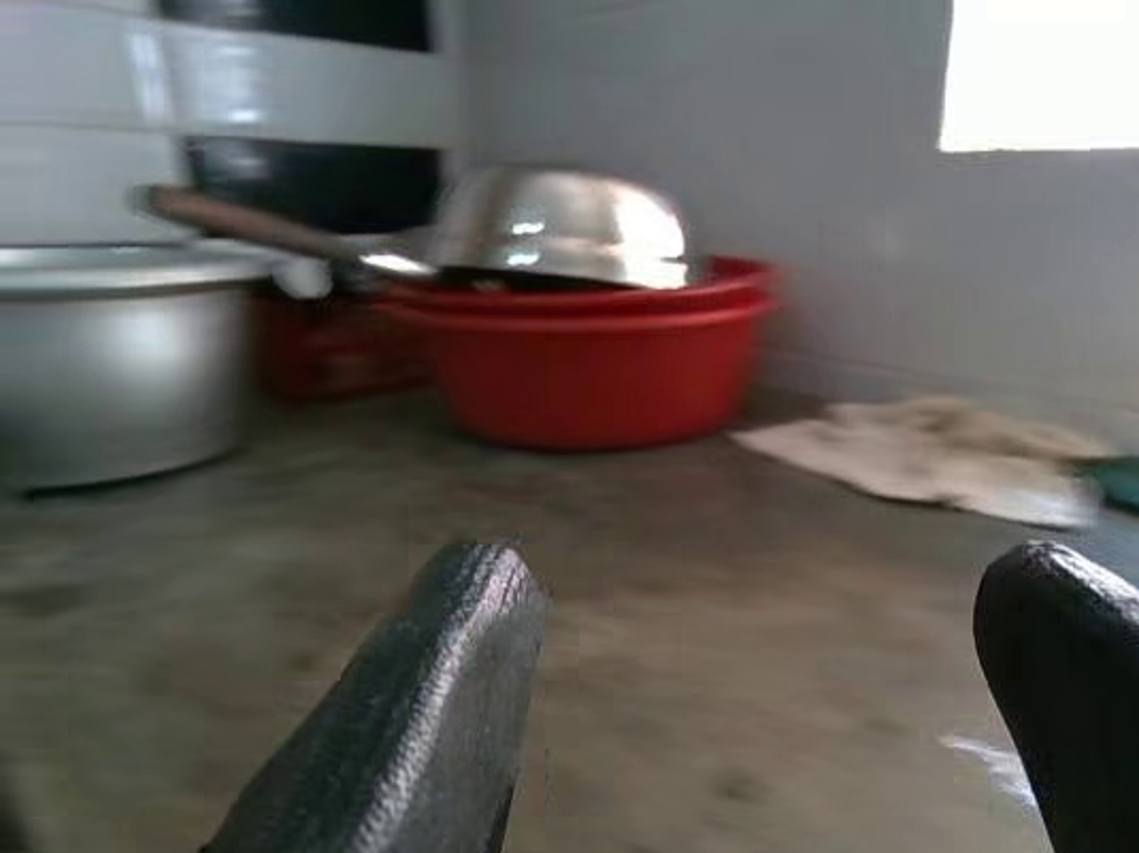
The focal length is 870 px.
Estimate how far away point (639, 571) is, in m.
0.400
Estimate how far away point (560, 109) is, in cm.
85.9
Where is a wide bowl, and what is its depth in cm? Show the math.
Pixel: (541, 222)
Opposite edges: (442, 211), (687, 237)
Span in the image = sqrt((687 - 442)^2 + (237 - 211)^2) = 246 px
Physical span ≈ 17.1 cm
Depth = focal length * physical span / span in the image = 870 * 17.1 / 246 = 60.5 cm
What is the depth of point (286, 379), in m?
0.721
